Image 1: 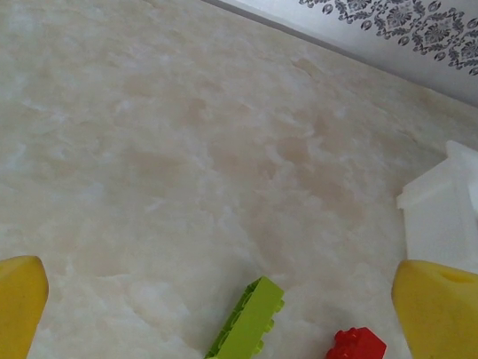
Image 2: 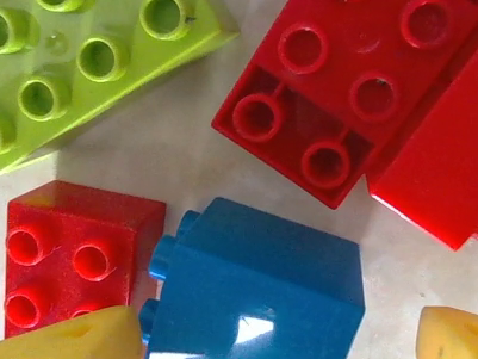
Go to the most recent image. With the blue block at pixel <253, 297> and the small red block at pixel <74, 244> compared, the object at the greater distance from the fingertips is the small red block.
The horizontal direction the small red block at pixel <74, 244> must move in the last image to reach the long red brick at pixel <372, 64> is right.
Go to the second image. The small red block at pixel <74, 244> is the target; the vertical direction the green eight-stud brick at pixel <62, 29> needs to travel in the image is down.
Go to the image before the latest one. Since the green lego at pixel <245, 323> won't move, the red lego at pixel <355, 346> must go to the left in the image to meet it.
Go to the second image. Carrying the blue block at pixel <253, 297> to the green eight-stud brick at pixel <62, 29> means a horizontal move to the left in the frame.
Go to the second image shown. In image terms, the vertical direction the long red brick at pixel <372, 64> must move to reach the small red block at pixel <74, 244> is down.
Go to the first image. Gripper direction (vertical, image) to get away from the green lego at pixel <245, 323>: up.
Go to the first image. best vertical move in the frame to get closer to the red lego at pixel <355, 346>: down
